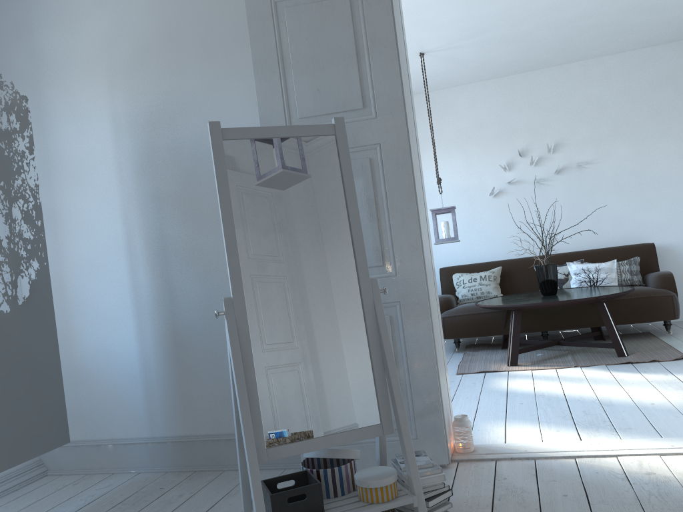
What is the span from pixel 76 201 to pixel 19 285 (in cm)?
60

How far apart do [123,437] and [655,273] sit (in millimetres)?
4791

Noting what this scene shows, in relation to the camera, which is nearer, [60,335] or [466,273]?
[60,335]

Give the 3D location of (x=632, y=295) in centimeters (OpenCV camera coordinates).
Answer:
(259, 26, 526)

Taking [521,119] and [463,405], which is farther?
[521,119]

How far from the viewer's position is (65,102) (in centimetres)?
326

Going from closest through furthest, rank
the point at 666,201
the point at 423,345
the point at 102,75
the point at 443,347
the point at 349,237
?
the point at 349,237 → the point at 423,345 → the point at 443,347 → the point at 102,75 → the point at 666,201

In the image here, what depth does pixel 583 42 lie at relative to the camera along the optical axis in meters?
5.64

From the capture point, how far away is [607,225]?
243 inches

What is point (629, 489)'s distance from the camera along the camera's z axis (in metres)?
2.19

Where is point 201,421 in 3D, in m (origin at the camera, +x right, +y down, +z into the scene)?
(-0.73, 0.80, 3.08)

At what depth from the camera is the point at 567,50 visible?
5.81 meters

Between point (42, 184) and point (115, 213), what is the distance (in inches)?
20.0

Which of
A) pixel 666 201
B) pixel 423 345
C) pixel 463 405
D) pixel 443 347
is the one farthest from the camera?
pixel 666 201

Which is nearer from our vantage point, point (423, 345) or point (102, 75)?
point (423, 345)

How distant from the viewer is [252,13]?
273 centimetres

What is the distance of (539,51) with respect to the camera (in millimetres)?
5752

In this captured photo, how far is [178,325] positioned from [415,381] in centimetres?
129

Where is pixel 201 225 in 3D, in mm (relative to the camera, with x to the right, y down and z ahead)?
(-721, -216, 3052)

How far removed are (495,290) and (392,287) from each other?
3.63 metres

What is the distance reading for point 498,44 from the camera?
213 inches

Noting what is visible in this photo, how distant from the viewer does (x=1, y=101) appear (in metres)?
2.74

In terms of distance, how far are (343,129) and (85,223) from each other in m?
1.82
